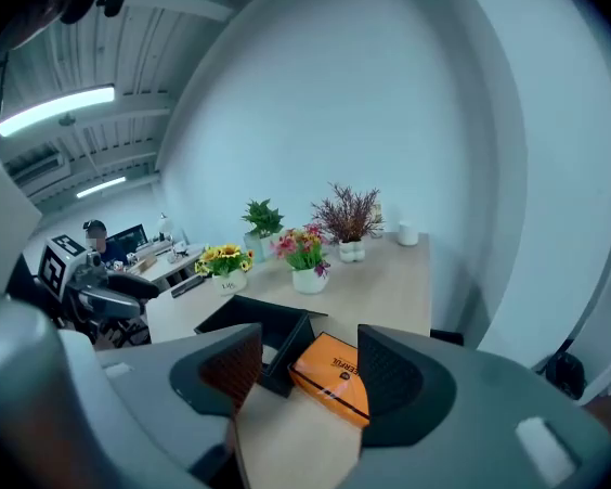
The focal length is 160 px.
Query: Camera distance of the packet? Report lengths in centimeters. Return JSON.
Result: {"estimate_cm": 17.9}
Query: Find which of the spot at <287, 382> and the spot at <212, 259> lies farther from the camera. Return JSON.
Result: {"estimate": "spot at <212, 259>"}
Query: Need to know if the box at <271, 316> is further from the camera than the spot at <196, 230>. Return JSON.
Result: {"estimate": false}
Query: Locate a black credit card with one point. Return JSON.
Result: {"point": null}
